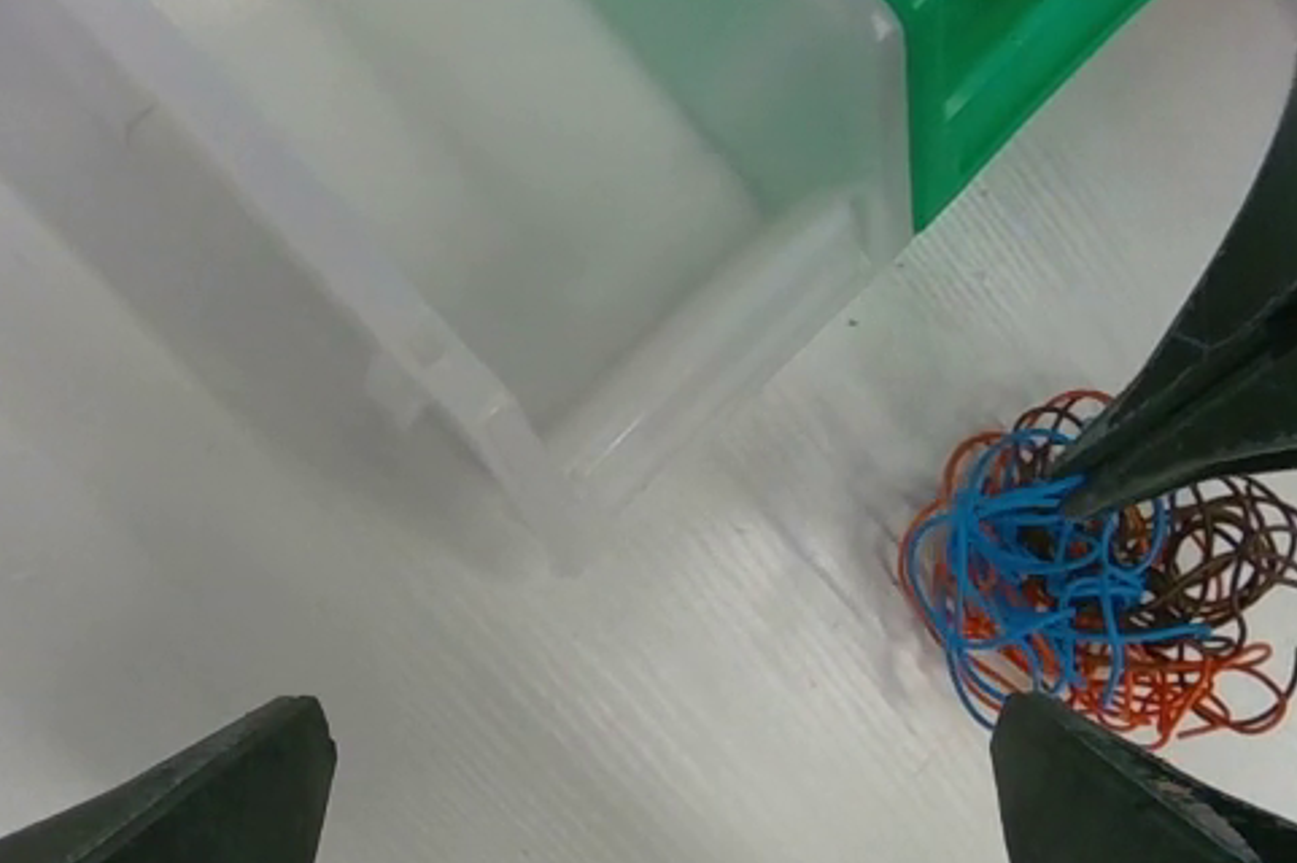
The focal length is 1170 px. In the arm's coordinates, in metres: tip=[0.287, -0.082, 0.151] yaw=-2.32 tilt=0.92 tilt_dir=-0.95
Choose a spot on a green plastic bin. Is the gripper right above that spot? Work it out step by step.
Green plastic bin: at (1023, 22)
Going straight down, the gripper lands at: (518, 650)
Offset right in the image: about 0.116 m
Offset up in the image: about 0.149 m
Image right, in the arm's axes = (cos(yaw), sin(yaw)) = (cos(-2.32), sin(-2.32)) = (-0.681, -0.732)
Image up, in the arm's axes = (-sin(yaw), cos(yaw)) = (0.732, -0.681)
Move = offset right * image right + offset up * image up = 0.116 * (-0.681, -0.732) + 0.149 * (0.732, -0.681) = (0.030, -0.186) m
New position = tip + move = (0.287, -0.082) + (0.030, -0.186) = (0.317, -0.268) m
Length of the move = sqrt(0.030^2 + (-0.186)^2) = 0.188 m
Lined up (within 0.02 m)? 0.188 >= 0.02, so no
